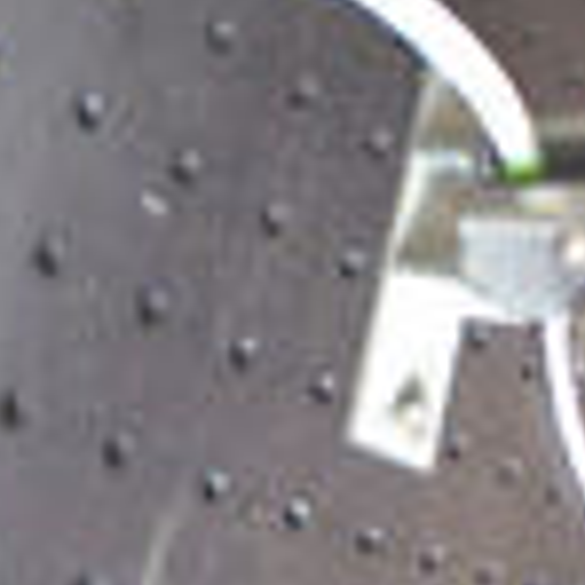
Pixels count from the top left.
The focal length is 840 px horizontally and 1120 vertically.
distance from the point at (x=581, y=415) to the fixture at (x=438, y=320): 0.076 m
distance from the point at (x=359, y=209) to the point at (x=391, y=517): 0.063 m
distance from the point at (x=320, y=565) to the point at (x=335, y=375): 0.037 m
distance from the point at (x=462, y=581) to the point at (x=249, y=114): 0.123 m
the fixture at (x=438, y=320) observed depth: 0.227 m
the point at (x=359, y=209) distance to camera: 0.213 m
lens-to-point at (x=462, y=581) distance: 0.241 m
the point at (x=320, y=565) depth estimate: 0.211 m
